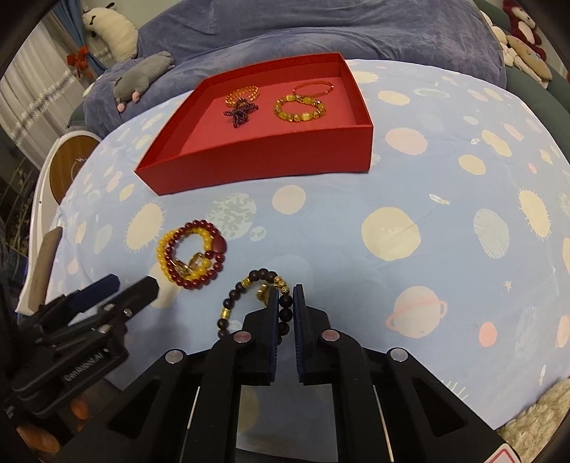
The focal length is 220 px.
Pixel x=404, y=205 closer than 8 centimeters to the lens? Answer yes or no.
No
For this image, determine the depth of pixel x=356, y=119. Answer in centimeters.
Around 21.3 centimeters
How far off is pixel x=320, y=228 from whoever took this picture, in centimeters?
Around 16.9 centimeters
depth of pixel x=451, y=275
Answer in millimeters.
Around 125 millimeters
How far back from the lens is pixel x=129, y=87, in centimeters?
Around 72.0 centimeters
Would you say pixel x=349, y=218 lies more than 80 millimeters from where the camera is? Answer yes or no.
Yes
